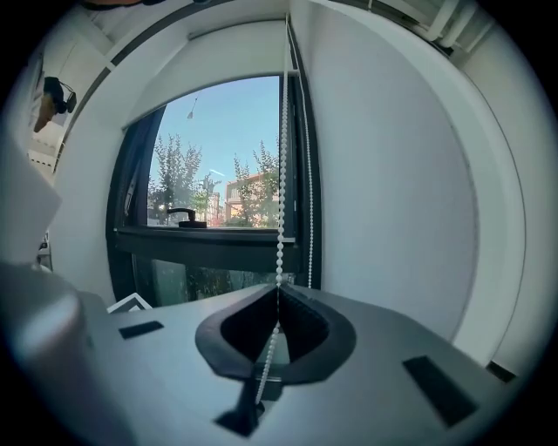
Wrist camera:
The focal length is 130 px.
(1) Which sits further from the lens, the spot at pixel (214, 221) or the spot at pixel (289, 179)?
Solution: spot at pixel (214, 221)
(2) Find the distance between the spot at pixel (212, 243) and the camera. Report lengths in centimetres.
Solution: 30.1
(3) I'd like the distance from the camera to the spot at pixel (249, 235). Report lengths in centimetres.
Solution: 28.8
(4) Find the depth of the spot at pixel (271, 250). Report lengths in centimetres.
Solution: 29.4
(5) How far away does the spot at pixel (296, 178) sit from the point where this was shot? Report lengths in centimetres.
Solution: 29.4
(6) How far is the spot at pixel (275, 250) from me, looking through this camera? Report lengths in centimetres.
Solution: 29.3
